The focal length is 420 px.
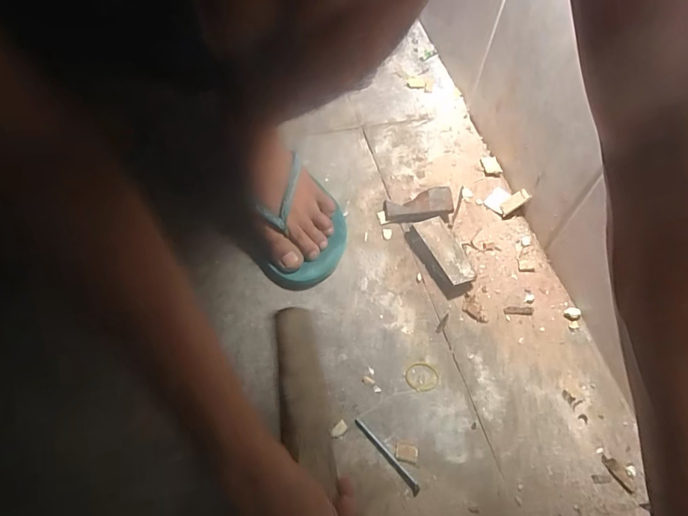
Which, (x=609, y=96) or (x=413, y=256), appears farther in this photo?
(x=413, y=256)

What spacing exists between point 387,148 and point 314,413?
0.396m

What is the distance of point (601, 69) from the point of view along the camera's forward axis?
0.710 feet

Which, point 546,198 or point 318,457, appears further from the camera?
point 546,198

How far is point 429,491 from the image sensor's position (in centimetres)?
35.5

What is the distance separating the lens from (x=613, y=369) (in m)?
0.416

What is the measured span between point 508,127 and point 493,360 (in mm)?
292

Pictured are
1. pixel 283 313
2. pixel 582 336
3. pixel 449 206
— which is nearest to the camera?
pixel 283 313

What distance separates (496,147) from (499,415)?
343mm

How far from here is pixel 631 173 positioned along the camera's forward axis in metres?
0.218

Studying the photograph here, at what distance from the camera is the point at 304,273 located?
1.482 ft

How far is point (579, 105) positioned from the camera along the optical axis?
1.340 ft

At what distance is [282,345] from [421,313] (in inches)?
7.25

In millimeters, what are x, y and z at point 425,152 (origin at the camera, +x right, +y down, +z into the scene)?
(112, -143, 579)

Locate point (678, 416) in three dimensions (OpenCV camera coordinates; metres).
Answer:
(0.165, 0.079, 0.211)

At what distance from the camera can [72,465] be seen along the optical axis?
1.187ft

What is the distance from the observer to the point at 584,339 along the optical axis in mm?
440

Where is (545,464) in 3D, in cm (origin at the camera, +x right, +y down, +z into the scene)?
(17.6, 18.0, 37.3)

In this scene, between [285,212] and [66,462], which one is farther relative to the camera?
[285,212]

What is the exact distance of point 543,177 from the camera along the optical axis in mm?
476

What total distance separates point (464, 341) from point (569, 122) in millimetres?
242

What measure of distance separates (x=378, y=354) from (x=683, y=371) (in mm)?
253

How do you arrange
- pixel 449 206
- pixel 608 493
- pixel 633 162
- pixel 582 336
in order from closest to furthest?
pixel 633 162
pixel 608 493
pixel 582 336
pixel 449 206
